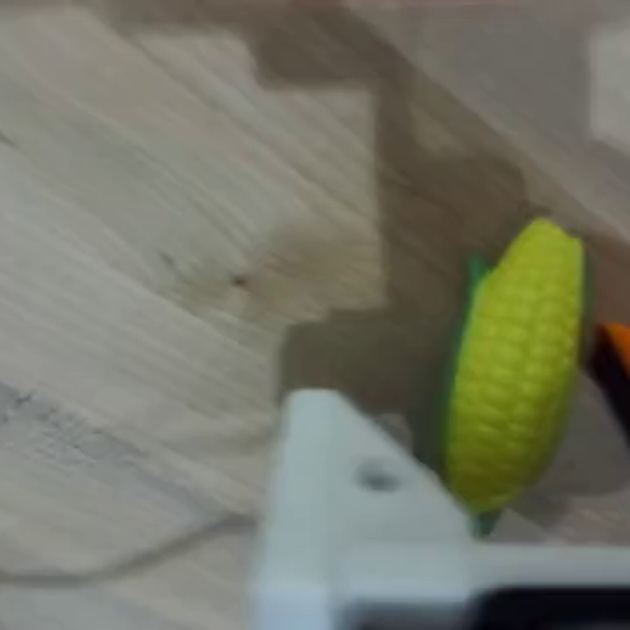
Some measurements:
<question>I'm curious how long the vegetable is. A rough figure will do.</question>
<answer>About 87 millimetres.</answer>
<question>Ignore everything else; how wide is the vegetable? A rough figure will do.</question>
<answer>About 32 millimetres.</answer>
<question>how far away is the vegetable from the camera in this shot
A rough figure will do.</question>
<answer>About 169 millimetres.</answer>
